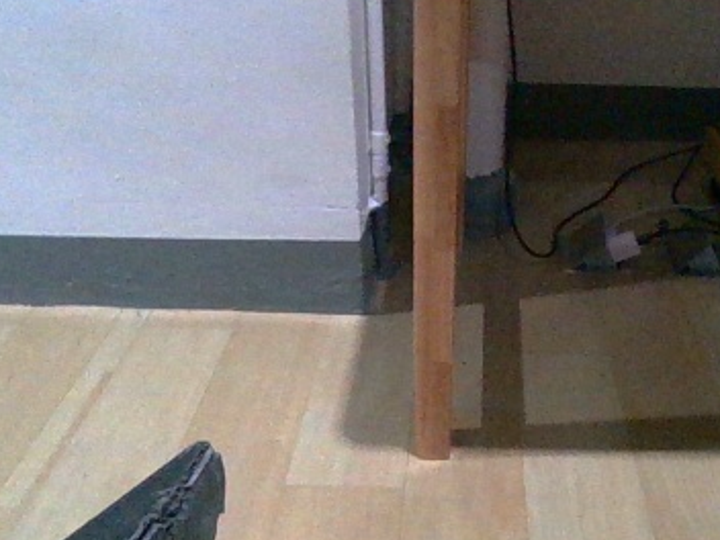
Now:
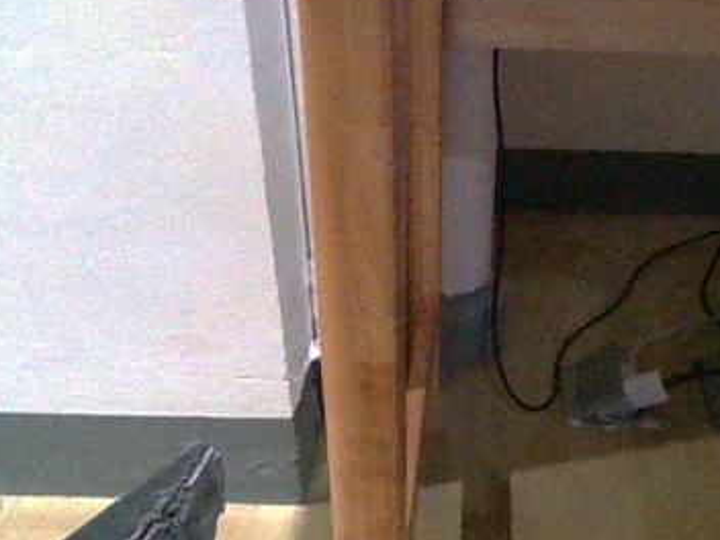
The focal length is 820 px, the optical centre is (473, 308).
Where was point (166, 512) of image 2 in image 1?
on the gripper
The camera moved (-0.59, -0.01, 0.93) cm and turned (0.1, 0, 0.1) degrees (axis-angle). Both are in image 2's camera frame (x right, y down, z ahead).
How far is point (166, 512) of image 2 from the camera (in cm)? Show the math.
Match in image 1: it moves with the camera, so can't triangulate
Estimated depth ≈ 8.5 cm
